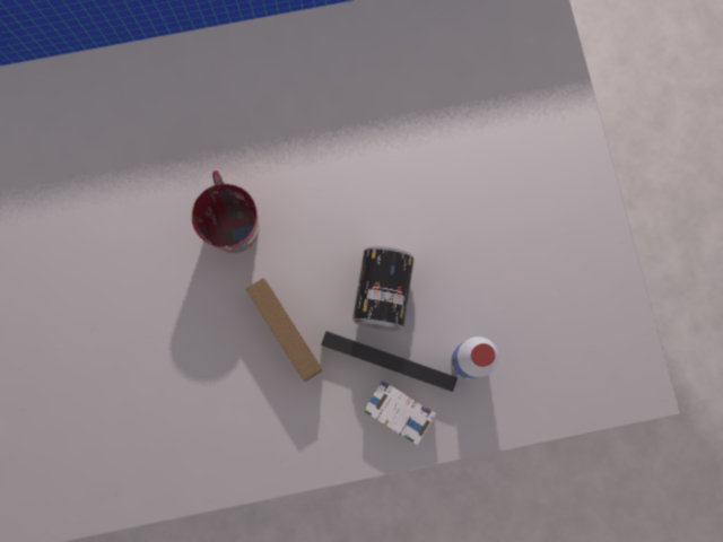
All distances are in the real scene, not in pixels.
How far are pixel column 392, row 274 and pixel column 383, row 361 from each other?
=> 12.9 centimetres
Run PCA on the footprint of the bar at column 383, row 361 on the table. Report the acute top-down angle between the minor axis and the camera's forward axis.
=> 19 deg
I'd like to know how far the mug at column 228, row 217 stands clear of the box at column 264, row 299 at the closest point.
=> 5.4 centimetres
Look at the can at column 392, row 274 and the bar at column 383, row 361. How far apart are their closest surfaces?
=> 2.4 centimetres
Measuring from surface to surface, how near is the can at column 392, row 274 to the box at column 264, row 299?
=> 7.4 centimetres
